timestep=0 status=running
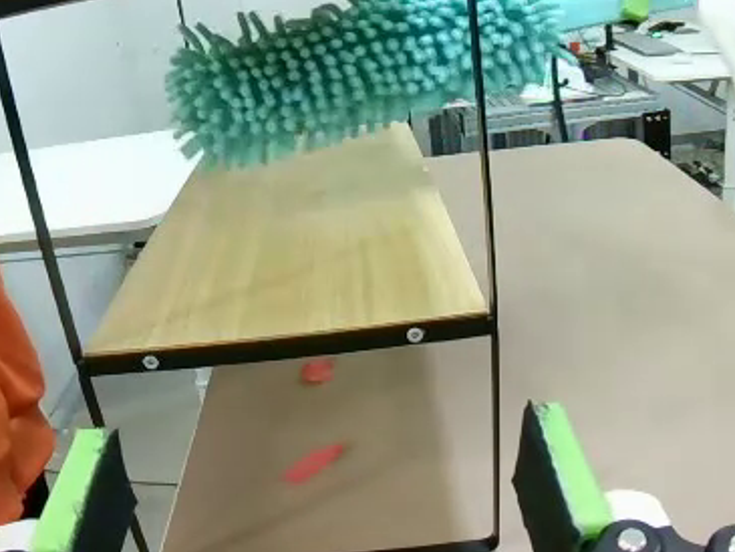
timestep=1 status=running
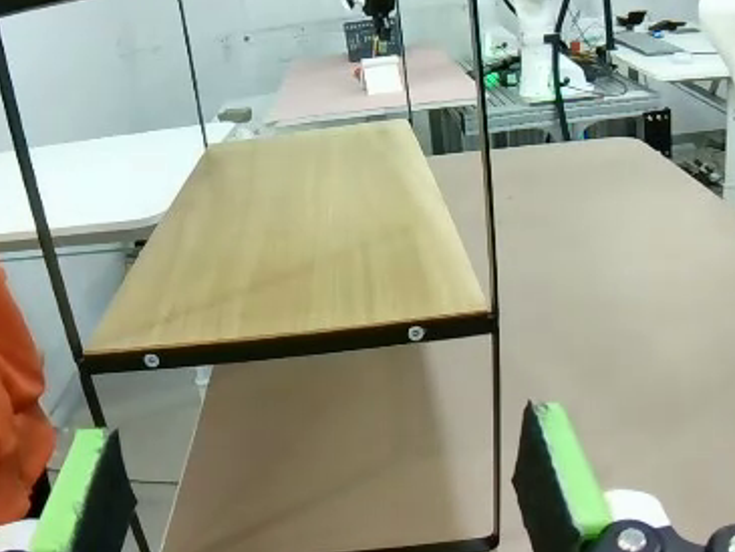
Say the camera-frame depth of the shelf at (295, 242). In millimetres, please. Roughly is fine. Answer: 434 mm
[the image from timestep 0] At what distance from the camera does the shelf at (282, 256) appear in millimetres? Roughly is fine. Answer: 421 mm
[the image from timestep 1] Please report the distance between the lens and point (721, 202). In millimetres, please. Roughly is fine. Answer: 838 mm
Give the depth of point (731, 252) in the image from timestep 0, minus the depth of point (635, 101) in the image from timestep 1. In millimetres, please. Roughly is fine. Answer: -1256 mm
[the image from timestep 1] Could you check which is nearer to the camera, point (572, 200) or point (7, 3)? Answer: Point (7, 3)
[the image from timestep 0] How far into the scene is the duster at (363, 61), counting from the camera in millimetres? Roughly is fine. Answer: 470 mm
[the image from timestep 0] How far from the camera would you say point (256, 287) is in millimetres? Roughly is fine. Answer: 385 mm
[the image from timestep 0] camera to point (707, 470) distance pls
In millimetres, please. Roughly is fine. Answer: 442 mm
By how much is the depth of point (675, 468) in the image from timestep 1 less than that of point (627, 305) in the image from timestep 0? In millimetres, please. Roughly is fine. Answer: 204 mm
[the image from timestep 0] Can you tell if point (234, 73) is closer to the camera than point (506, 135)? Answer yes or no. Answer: Yes
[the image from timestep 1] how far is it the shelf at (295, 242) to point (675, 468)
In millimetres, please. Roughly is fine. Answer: 292 mm
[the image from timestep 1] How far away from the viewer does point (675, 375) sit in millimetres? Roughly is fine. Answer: 542 mm
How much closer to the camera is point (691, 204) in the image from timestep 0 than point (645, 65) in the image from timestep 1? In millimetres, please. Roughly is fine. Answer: 1220 mm
